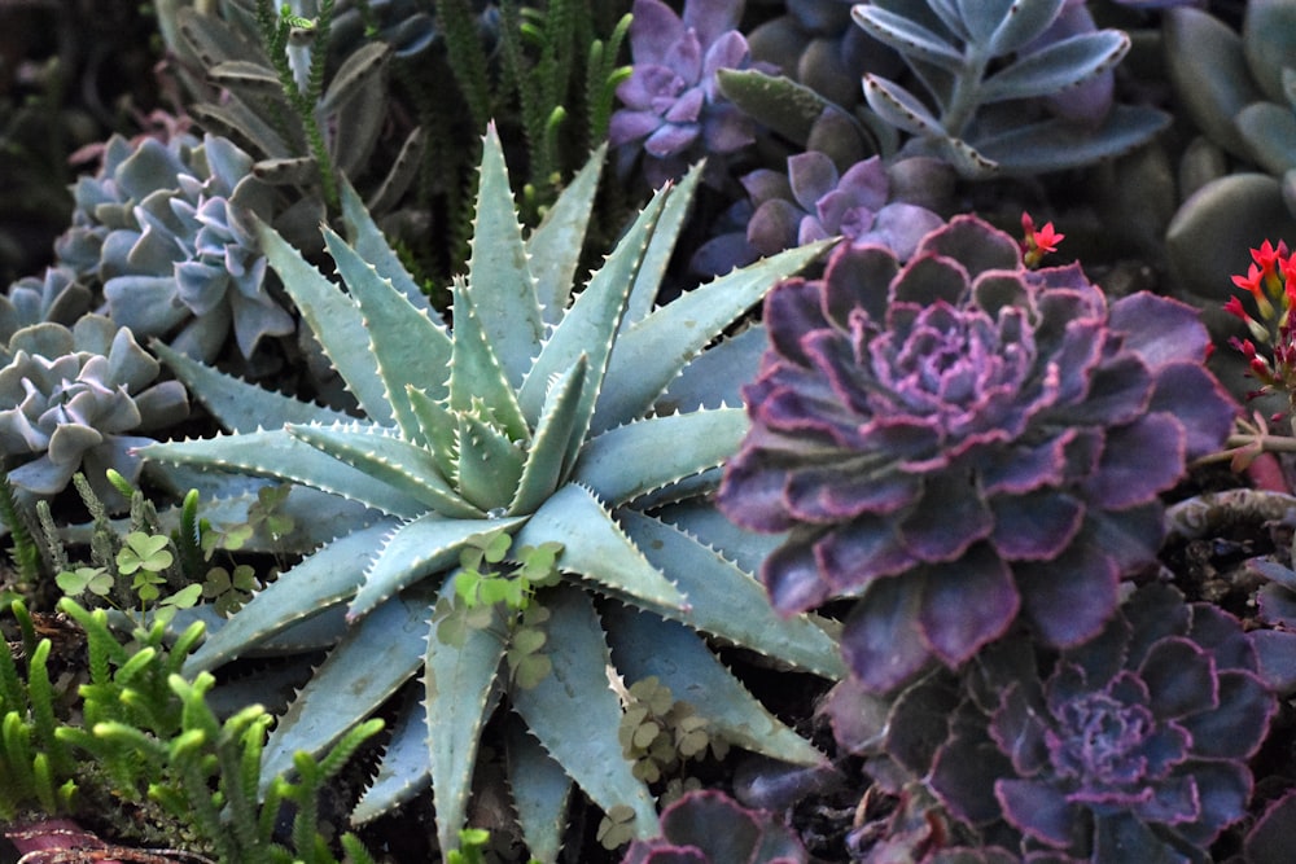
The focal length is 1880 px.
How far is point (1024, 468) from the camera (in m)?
0.556
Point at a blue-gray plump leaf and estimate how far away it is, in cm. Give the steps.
Pixel: (287, 468)
Endpoints: (141, 447), (427, 507)
Apparent span = √((427 - 141)² + (507 - 447)²) = 292 px
Actual span ≈ 11.1 cm
Depth = focal length × actual span / apparent span = 1880 × 11.1 / 292 = 71.5 cm
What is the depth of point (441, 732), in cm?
65.7
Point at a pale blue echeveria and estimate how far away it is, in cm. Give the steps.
Pixel: (178, 244)
Endpoints: (105, 148), (255, 347)
Apparent span = √((255 - 105)² + (347 - 148)²) = 249 px
Actual span ≈ 11.0 cm
Depth = focal length × actual span / apparent span = 1880 × 11.0 / 249 = 83.1 cm
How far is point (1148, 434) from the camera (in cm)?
56.6
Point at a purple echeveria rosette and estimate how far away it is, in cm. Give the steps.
Pixel: (964, 446)
Endpoints: (735, 520), (1205, 372)
Apparent span = √((1205 - 735)² + (520 - 372)²) = 493 px
Actual span ≈ 15.0 cm
Depth = focal length × actual span / apparent span = 1880 × 15.0 / 493 = 57.2 cm
